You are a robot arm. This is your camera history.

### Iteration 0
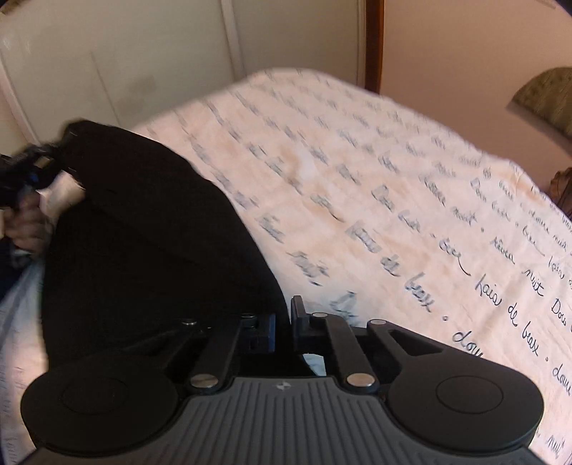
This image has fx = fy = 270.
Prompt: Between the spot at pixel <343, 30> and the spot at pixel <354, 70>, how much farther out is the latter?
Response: 208 mm

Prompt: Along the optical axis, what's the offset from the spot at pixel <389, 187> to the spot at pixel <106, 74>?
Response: 275 mm


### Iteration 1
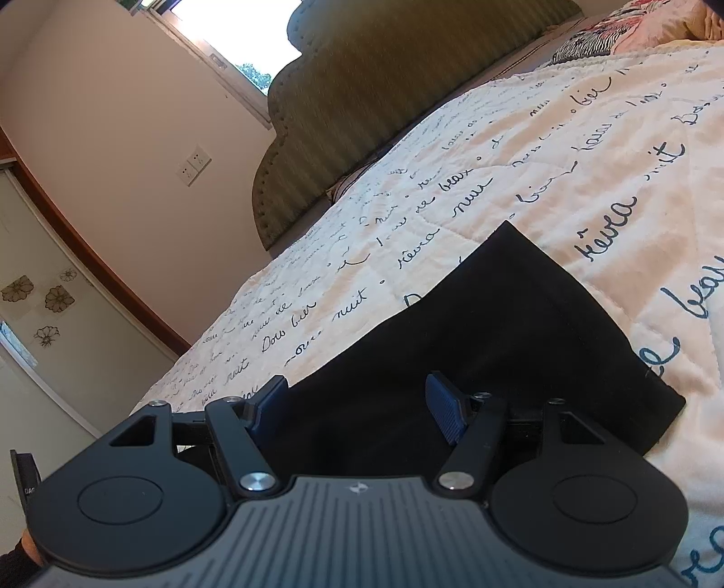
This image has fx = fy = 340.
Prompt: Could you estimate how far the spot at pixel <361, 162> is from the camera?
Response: 1377 mm

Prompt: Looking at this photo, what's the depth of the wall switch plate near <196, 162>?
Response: 1352 mm

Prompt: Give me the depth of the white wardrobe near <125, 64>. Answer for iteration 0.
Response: 606 mm

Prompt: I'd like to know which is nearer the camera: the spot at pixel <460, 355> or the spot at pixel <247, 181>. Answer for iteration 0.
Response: the spot at pixel <460, 355>

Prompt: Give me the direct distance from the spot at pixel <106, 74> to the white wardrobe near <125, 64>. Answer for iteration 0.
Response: 69 mm

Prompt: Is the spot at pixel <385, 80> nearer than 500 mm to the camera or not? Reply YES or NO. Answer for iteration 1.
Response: NO

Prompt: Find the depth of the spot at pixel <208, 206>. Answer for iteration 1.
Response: 1442 mm

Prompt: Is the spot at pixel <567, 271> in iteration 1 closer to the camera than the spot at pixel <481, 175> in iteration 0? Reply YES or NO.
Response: YES

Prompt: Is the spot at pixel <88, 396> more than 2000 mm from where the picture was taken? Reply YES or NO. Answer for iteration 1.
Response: NO

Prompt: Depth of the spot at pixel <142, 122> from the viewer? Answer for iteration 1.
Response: 1226 mm

